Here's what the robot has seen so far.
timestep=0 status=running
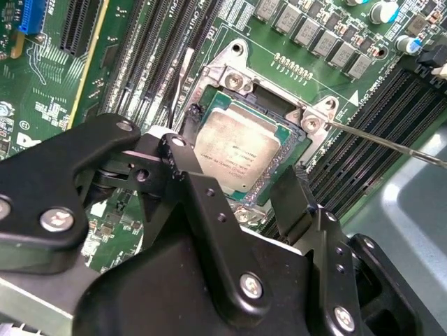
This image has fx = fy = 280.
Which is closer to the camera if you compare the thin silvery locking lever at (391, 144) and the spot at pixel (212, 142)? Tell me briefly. It looks like the thin silvery locking lever at (391, 144) is nearer.
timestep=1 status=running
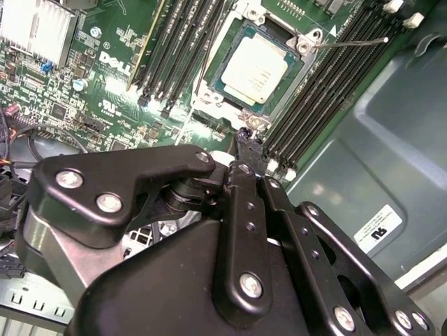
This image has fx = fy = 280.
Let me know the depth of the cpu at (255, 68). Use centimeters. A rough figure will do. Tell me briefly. The camera is 22 cm from the cpu at (255, 68).
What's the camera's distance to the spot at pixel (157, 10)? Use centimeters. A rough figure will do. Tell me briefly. It's roughly 20 cm from the lens.
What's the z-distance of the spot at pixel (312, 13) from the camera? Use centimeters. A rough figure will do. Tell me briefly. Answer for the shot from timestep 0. About 12 cm from the camera.
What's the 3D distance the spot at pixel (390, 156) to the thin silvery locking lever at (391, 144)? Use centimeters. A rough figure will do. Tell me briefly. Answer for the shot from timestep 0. It comes to 6 cm.
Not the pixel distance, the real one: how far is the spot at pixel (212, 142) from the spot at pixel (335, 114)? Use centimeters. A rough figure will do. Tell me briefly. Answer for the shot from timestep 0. They're about 7 cm apart.
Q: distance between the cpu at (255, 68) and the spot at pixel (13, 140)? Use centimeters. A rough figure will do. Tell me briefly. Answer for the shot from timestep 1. Roughly 22 cm.
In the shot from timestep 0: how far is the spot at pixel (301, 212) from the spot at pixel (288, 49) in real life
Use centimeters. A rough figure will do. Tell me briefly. Roughly 8 cm in a straight line.
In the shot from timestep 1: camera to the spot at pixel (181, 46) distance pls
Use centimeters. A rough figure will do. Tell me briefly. Roughly 21 cm from the viewpoint.
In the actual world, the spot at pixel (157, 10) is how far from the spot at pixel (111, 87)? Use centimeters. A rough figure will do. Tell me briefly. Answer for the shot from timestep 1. 7 cm or so.
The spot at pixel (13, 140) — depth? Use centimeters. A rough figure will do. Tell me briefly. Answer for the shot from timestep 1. Around 24 cm.
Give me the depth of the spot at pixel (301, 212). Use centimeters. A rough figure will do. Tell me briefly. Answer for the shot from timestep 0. Roughly 12 cm.
